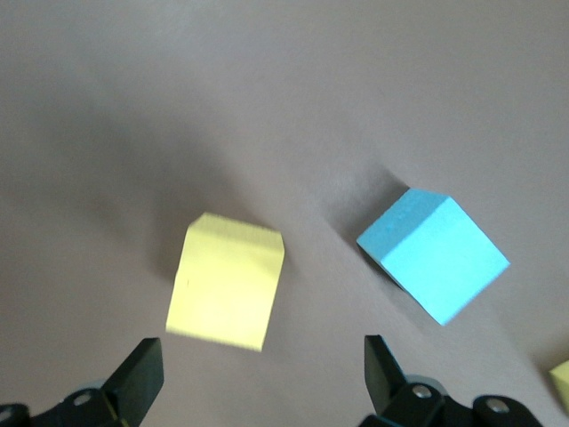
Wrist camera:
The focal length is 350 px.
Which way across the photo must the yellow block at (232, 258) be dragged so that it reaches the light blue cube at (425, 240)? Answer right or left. right
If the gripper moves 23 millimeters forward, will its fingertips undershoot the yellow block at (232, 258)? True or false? True.
